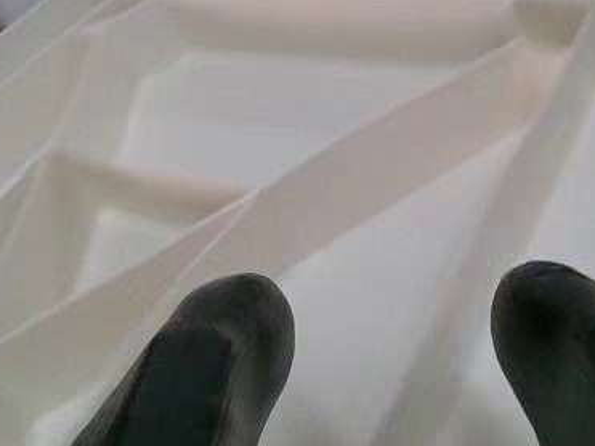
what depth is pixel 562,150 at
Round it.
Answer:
18 cm.
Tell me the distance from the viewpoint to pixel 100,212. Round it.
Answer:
24 cm.
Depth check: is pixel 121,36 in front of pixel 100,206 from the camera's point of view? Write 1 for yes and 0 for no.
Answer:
0
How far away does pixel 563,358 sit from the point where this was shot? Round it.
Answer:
8 cm.
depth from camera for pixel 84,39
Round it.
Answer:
31 cm.
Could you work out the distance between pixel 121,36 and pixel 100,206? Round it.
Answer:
10 cm.
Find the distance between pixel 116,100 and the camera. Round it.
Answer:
29 cm.
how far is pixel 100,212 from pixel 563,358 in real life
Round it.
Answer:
20 cm.
